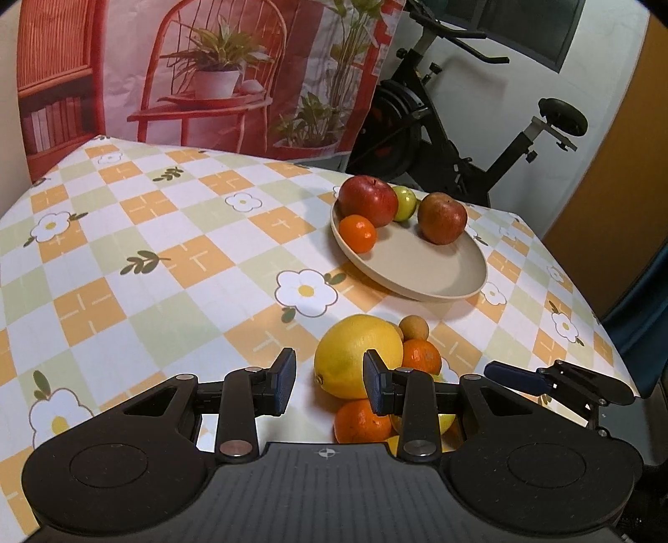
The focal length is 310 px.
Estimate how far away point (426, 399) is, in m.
0.082
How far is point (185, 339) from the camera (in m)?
0.211
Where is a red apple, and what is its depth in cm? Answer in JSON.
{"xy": [367, 196], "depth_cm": 32.0}
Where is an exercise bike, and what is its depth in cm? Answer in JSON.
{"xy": [390, 148], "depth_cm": 128.3}
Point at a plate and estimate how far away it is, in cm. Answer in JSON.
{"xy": [421, 270], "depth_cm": 33.6}
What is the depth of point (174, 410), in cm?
7.1
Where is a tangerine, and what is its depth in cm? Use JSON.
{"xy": [355, 230], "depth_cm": 30.9}
